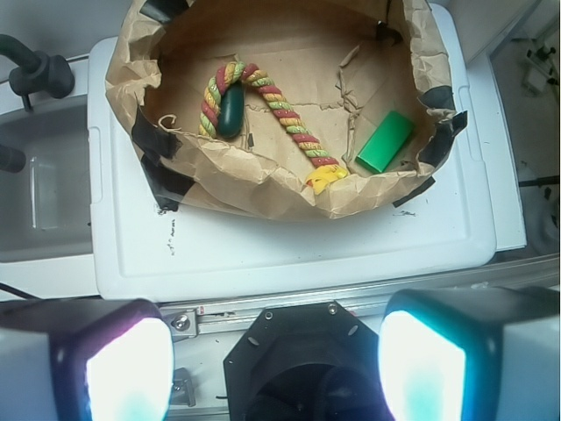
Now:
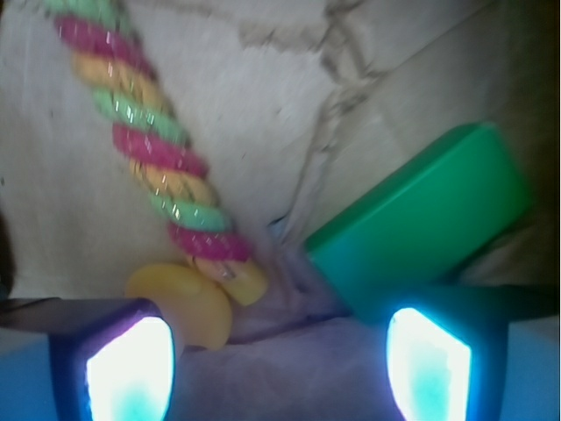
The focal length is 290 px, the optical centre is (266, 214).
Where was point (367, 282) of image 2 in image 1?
[376, 157]
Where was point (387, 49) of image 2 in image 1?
[360, 101]
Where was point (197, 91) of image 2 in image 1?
[312, 124]
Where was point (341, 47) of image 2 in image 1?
[348, 103]
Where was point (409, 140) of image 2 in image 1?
[375, 122]
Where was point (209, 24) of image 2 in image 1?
[311, 106]
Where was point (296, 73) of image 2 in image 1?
[338, 113]
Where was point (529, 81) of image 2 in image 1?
[404, 95]
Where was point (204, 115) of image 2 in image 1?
[315, 129]
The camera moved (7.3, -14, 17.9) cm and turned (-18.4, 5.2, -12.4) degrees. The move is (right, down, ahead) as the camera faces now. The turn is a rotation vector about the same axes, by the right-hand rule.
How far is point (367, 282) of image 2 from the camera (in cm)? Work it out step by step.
In image 1: (376, 157)
Lens distortion: small
Corrected for the turn = (376, 157) rotated by (18.4, -5.2, 12.4) degrees = (378, 80)
Disparity in y = 80 - 282 = -202 px
Pixels from centre = 80 - 214 = -134 px
Depth = (focal length * move down - pixels from centre * move ahead) / disparity = (290 * (-14) - (-134) * 17.9) / (-202) = (-4060 - (-2398.6)) / (-202) = -1661.4 / (-202) = 8.2 cm
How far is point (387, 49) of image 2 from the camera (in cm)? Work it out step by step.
In image 1: (360, 101)
Lens distortion: too large to triangulate
Estimated depth ~ 8.1 cm
